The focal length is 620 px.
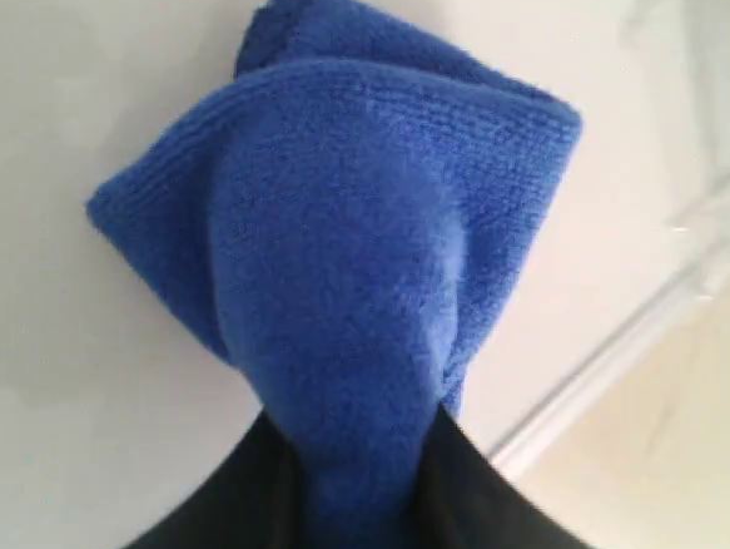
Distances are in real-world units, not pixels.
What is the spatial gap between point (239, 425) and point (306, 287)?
69 mm

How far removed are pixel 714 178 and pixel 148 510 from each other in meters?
0.186

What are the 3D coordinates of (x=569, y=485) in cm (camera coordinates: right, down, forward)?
(7.0, 7.2, 21.7)

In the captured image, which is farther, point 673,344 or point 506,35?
point 673,344

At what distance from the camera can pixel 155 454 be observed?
0.442 ft

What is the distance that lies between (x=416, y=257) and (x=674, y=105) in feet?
0.414

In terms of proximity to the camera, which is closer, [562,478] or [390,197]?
[390,197]

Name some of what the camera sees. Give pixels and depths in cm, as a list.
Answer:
- bunched blue cloth (336, 260): 8.6 cm

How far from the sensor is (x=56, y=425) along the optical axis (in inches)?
4.84

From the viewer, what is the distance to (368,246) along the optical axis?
0.087 meters

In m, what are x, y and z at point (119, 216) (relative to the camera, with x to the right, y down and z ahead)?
(-0.039, -0.009, 0.098)

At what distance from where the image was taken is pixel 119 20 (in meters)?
0.105

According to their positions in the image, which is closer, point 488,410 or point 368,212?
point 368,212

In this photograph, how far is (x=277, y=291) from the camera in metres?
0.086

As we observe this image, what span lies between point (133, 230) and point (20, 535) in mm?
73

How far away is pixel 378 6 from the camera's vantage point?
0.411 ft

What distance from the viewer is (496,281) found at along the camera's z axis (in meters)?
0.110

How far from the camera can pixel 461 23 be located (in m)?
0.135
